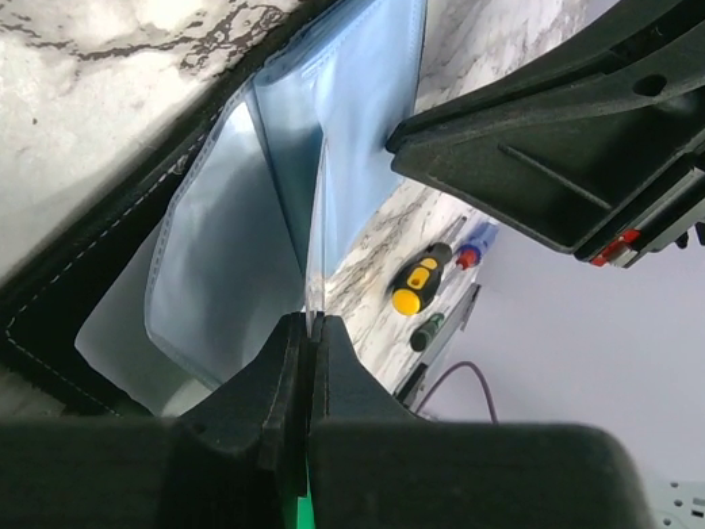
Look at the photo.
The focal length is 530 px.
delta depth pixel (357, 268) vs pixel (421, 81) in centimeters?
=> about 3.6 centimetres
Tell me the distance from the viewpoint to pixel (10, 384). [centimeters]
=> about 10.0 centimetres
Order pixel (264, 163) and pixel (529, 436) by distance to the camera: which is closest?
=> pixel (529, 436)
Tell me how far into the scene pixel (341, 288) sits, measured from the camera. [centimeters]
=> about 25.5 centimetres
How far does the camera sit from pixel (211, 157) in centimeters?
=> about 11.4 centimetres
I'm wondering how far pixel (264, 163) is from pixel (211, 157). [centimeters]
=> about 2.2 centimetres
